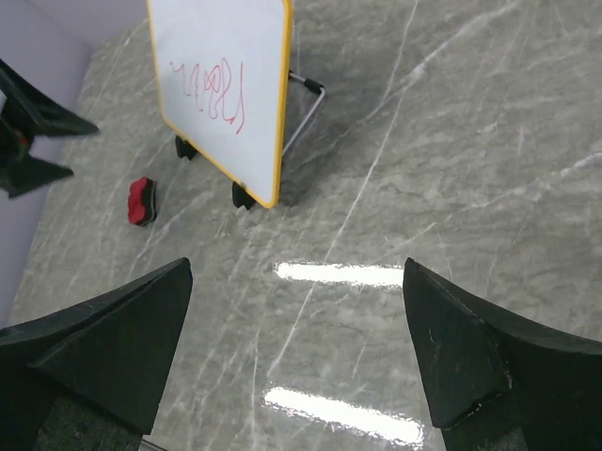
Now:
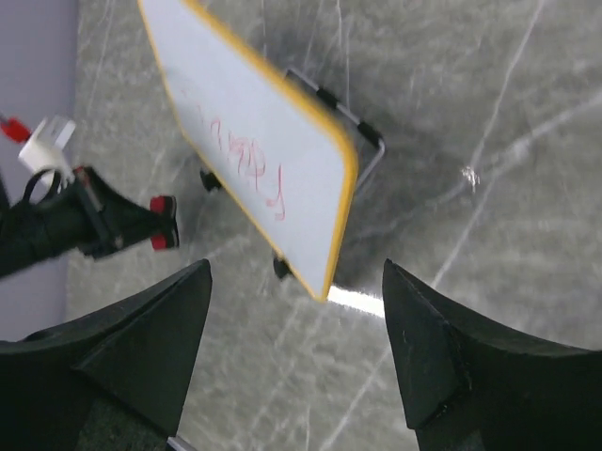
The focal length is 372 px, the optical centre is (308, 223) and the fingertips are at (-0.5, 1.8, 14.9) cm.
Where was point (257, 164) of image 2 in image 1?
[224, 83]
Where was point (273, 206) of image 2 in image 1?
[234, 119]
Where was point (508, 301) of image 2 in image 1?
[423, 172]
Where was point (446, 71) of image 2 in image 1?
[366, 39]
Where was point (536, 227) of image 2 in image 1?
[436, 116]
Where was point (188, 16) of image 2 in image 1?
out of view
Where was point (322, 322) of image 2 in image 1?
[273, 241]
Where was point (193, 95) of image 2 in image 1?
[179, 57]
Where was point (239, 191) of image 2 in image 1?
[207, 135]
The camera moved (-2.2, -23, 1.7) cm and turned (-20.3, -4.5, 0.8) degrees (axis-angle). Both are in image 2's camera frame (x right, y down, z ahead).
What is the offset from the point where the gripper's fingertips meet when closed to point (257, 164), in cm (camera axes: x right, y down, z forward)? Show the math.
Match in image 1: (224, 83)
Lens distortion: small
With the camera's turn undone = (224, 83) rotated by (20.3, 4.5, -0.8) degrees = (235, -94)
Shift in y = -94 - 164 = -258 px
Pixels from centre = -94 - 223 = -317 px
Depth = (focal length * move down - pixels from centre * move ahead) / shift = (372 * (-23) - (-317) * 1.7) / (-258) = (-8556 - (-538.9)) / (-258) = -8017.1 / (-258) = 31.1 cm
Right of the camera = (x - centre x) * depth / focal length = (257 - 308) * 31.1 / 372 = -4.3 cm
Down from the camera = (y - centre y) * depth / focal length = (164 - 223) * 31.1 / 372 = -4.9 cm
Offset = (right, down, depth) - fingertips = (-4.3, -4.9, 31.1) - (-0.5, 1.8, 14.9) = (-3.8, -6.7, 16.2) cm
Between the fingers? no
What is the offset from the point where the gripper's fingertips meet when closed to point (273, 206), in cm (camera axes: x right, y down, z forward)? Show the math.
Match in image 1: (234, 119)
Lens distortion: small
With the camera's turn undone = (234, 119) rotated by (20.3, 4.5, -0.8) degrees = (251, -42)
Shift in y = -42 - 206 = -248 px
Pixels from centre = -42 - 223 = -265 px
Depth = (focal length * move down - pixels from centre * move ahead) / shift = (372 * (-23) - (-265) * 1.7) / (-248) = (-8556 - (-450.5)) / (-248) = -8105.5 / (-248) = 32.7 cm
Right of the camera = (x - centre x) * depth / focal length = (273 - 308) * 32.7 / 372 = -3.1 cm
Down from the camera = (y - centre y) * depth / focal length = (206 - 223) * 32.7 / 372 = -1.5 cm
Offset = (right, down, depth) - fingertips = (-3.1, -1.5, 32.7) - (-0.5, 1.8, 14.9) = (-2.6, -3.3, 17.8) cm
Between the fingers? no
